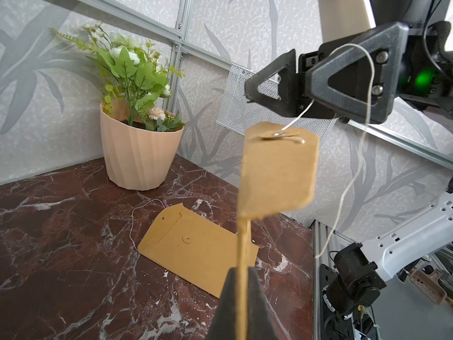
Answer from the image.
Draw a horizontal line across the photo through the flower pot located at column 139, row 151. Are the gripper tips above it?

No.

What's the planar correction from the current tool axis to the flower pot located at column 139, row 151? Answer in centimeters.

You'd move 24.8 centimeters to the left and 8.4 centimeters down.

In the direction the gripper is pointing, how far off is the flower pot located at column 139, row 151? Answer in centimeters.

Looks like 36.4 centimeters.

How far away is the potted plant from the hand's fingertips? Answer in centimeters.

The potted plant is 42.8 centimeters away.

